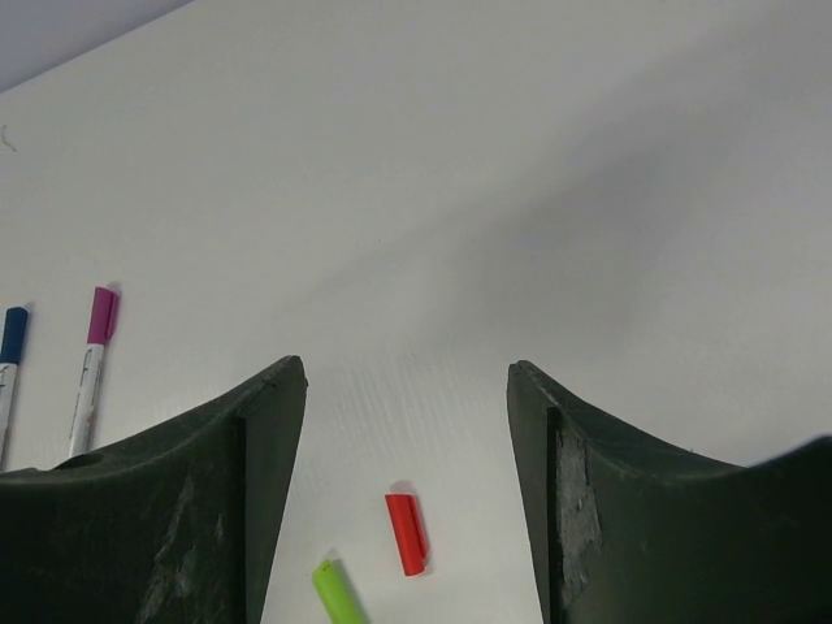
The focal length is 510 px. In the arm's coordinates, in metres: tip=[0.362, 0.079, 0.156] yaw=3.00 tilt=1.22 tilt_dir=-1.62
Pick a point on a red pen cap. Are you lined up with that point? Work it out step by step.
Red pen cap: pixel (403, 507)
Going straight down, the gripper lands at: (483, 420)
Error right in the picture ≈ -0.043 m
Error up in the picture ≈ -0.046 m
Picture right, in the arm's axes = (cos(yaw), sin(yaw)) = (cos(3.00), sin(3.00)) = (-0.990, 0.141)
Picture up, in the arm's axes = (-sin(yaw), cos(yaw)) = (-0.141, -0.990)
Move = error right × picture right + error up × picture up = -0.043 × (-0.990, 0.141) + (-0.046) × (-0.141, -0.990) = (0.049, 0.039) m
Goal = tip + move = (0.362, 0.079) + (0.049, 0.039) = (0.411, 0.118) m
Distance to move = √(0.049² + 0.039²) = 0.063 m
Lined up (within 0.02 m)? 0.063 ≥ 0.02, so no
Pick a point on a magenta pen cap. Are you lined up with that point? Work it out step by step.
Magenta pen cap: pixel (105, 302)
Going straight down, the gripper lands at: (483, 420)
Error right in the picture ≈ -0.259 m
Error up in the picture ≈ 0.085 m
Picture right, in the arm's axes = (cos(yaw), sin(yaw)) = (cos(3.00), sin(3.00)) = (-0.990, 0.141)
Picture up, in the arm's axes = (-sin(yaw), cos(yaw)) = (-0.141, -0.990)
Move = error right × picture right + error up × picture up = -0.259 × (-0.990, 0.141) + 0.085 × (-0.141, -0.990) = (0.244, -0.121) m
Goal = tip + move = (0.362, 0.079) + (0.244, -0.121) = (0.606, -0.042) m
Distance to move = √(0.244² + (-0.121)²) = 0.272 m
Lined up (within 0.02 m)? 0.272 ≥ 0.02, so no
